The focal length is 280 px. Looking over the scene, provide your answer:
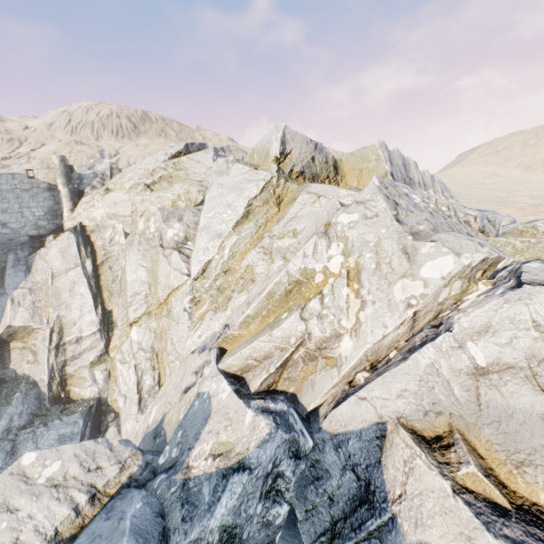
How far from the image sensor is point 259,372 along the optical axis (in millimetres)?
8392

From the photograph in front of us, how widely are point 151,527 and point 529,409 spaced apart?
7.25 m

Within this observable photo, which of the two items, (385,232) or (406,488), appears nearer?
(406,488)

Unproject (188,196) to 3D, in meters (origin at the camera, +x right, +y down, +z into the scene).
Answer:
(-6.22, -5.66, 21.06)

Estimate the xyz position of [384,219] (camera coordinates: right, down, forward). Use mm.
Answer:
(3316, -1568, 8356)

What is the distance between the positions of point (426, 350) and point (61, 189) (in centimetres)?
2840

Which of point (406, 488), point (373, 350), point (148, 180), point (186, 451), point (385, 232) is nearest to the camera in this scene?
point (406, 488)

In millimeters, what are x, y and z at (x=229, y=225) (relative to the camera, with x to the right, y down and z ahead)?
(-2335, -2601, 15732)

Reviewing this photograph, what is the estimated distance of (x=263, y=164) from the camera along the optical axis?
57.4ft

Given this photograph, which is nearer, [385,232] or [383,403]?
[383,403]

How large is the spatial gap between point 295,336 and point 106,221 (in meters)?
21.7

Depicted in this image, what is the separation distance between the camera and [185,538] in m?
5.16

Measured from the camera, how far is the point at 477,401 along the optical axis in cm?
502

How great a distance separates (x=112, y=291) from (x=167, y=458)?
17.1 m

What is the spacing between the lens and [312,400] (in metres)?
7.23

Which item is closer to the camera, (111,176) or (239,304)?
(239,304)

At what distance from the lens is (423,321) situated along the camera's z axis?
692 cm

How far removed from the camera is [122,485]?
7.34 metres

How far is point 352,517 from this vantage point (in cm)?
536

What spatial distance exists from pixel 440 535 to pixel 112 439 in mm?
18203

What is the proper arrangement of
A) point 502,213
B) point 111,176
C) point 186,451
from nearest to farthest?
point 186,451 < point 502,213 < point 111,176

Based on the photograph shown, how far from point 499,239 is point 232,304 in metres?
13.4

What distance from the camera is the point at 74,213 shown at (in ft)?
77.2
